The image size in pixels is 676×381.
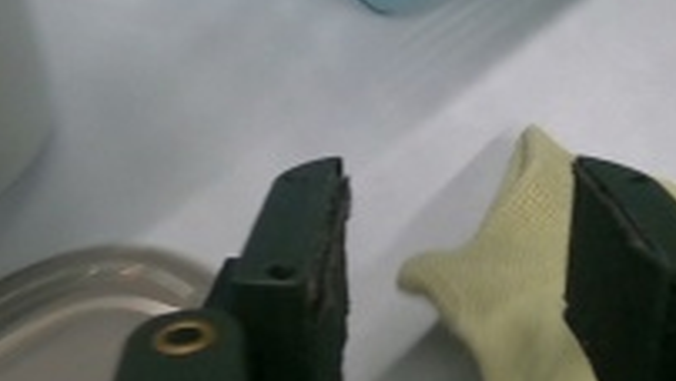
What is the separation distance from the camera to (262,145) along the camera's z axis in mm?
168

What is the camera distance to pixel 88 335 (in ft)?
0.461

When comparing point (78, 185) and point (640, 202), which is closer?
point (640, 202)

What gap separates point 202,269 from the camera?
0.150 metres

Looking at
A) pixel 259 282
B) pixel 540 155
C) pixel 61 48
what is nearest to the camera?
pixel 259 282

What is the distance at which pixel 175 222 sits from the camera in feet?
0.514

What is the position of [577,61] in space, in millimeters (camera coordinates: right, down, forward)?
(64, -34, 189)

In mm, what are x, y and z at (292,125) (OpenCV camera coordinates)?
(-10, -15, 172)

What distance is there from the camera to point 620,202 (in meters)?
0.087

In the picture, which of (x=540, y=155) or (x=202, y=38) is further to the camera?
(x=202, y=38)

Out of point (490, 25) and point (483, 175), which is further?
point (490, 25)

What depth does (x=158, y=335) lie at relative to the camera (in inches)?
2.86

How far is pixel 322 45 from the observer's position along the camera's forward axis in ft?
0.605

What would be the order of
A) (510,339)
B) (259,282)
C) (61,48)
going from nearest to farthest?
(259,282), (510,339), (61,48)

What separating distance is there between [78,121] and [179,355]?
0.112 m

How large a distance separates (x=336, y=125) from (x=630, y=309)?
0.103 metres

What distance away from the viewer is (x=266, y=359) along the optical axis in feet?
0.252

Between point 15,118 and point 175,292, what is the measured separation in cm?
4.5

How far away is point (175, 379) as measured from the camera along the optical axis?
0.216 ft

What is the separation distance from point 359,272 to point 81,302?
0.180 feet

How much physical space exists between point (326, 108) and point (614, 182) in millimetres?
93

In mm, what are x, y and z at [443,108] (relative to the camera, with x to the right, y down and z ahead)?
(26, -20, 177)
